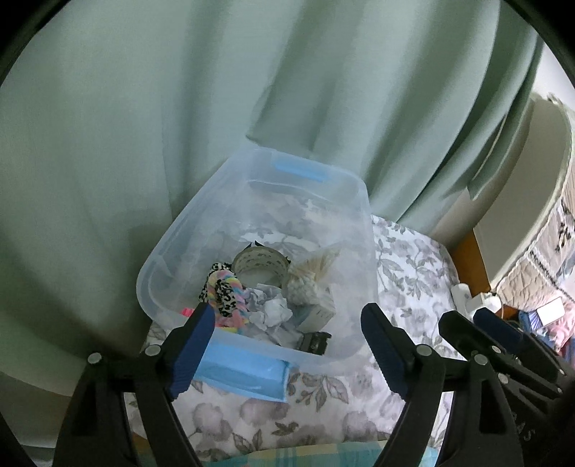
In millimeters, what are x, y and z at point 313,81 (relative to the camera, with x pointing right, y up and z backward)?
(48, 287, -302)

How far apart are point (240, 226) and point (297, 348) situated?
0.916 feet

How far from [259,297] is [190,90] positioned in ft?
1.191

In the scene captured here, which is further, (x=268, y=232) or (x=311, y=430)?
(x=268, y=232)

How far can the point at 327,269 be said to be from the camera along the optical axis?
0.265m

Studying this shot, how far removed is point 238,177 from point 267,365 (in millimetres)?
281

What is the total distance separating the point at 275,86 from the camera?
339 millimetres

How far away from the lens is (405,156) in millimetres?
365

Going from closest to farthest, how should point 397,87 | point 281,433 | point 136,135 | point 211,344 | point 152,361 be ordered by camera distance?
point 152,361 → point 211,344 → point 281,433 → point 136,135 → point 397,87

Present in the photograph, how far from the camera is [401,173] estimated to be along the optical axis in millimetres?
401

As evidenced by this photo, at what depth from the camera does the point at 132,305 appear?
1.258 ft

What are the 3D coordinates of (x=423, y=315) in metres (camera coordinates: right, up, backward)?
(0.279, -0.139, -0.369)

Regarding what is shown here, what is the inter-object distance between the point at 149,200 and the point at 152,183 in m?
0.034

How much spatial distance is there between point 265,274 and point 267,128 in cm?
29.7

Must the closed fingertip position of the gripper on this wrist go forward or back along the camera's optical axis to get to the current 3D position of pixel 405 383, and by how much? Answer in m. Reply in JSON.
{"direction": "back", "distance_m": 0.071}

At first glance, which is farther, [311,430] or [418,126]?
[418,126]

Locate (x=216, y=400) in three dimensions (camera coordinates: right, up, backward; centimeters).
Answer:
(-9.1, -20.4, -23.1)

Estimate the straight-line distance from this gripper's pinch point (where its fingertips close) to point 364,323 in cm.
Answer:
4.8

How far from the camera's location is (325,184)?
0.355 meters

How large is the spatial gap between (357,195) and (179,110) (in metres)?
0.348

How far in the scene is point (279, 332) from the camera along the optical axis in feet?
0.753

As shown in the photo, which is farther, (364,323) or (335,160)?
(335,160)

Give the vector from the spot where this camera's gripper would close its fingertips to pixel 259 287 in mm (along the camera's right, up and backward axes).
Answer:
(-33, -15, -142)

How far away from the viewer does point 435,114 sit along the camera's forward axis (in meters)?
0.273

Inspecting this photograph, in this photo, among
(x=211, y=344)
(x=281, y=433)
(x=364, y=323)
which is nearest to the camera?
(x=364, y=323)

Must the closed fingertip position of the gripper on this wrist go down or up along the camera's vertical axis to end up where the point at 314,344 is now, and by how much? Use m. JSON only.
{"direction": "down", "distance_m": 0.061}

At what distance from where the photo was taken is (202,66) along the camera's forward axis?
0.252 metres
